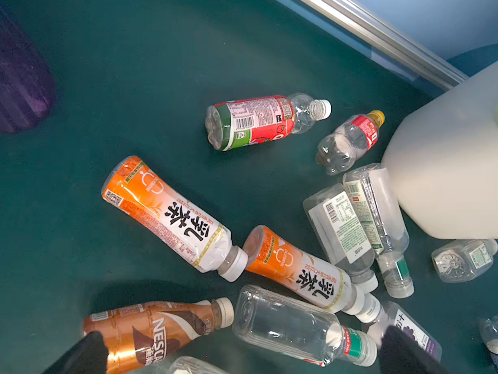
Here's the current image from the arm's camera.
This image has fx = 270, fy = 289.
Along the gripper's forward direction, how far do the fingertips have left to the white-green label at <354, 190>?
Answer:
312 millimeters
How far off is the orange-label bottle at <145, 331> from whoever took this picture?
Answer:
277 millimeters
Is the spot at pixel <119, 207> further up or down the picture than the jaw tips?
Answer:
up
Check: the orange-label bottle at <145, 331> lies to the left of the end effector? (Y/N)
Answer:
Y
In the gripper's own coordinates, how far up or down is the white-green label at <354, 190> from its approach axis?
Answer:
down 119 millimeters
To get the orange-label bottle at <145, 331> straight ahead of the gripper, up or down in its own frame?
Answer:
down
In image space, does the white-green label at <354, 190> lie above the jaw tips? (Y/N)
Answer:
Y
